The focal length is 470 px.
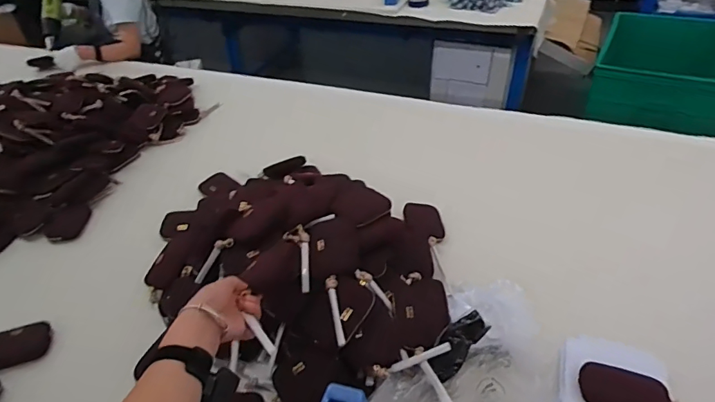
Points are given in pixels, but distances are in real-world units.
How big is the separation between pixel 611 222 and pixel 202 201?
3.221 ft

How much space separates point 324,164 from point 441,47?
1734 millimetres

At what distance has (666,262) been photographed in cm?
104.1

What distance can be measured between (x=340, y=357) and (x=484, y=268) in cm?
61.4

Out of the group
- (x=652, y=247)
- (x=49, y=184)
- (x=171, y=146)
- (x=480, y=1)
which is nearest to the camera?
(x=652, y=247)

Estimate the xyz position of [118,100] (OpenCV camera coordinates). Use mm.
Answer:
(-759, -320, 1462)

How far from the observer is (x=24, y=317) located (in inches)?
39.37

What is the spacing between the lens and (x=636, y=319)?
104.4 centimetres

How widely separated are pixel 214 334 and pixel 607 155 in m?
1.067

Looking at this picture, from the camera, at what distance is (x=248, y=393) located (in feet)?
2.506

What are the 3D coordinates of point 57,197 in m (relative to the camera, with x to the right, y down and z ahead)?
(-0.776, -0.008, 1.183)

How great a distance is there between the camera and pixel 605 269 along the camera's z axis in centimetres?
111.2

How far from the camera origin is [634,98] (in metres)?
2.475

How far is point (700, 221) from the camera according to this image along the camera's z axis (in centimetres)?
103.2

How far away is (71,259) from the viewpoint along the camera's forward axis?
3.489 feet

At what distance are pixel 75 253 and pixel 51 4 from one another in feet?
4.734

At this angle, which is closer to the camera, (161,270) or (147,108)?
(161,270)

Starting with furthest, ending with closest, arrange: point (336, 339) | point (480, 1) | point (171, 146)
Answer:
point (480, 1) → point (171, 146) → point (336, 339)

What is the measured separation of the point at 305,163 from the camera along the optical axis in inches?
49.03

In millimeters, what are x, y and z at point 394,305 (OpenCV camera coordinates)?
(63, 182, 817)

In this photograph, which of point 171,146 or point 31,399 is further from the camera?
point 171,146

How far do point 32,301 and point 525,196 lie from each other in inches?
47.47

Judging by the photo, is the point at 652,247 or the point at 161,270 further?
the point at 652,247
